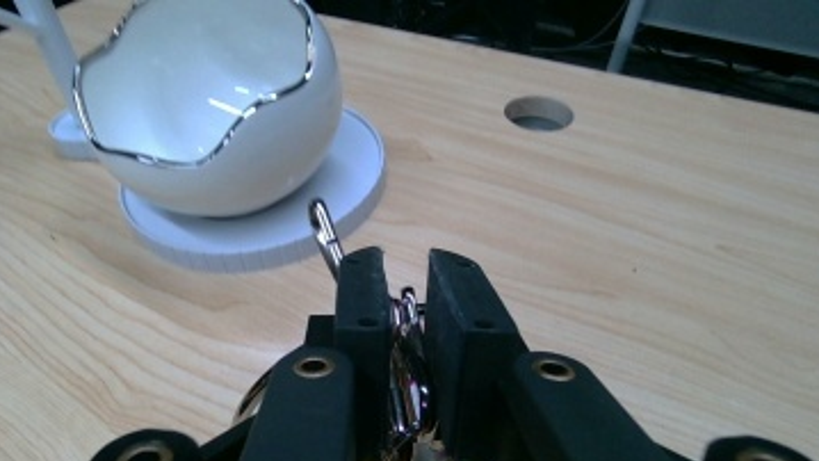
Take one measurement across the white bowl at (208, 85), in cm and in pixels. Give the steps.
Real size: about 13.2 cm
Edges: (76, 108), (341, 108)
Size in pixels = 341 - 76 = 265 px
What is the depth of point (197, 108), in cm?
30.7
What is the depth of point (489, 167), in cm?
32.4
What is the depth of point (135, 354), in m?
0.240
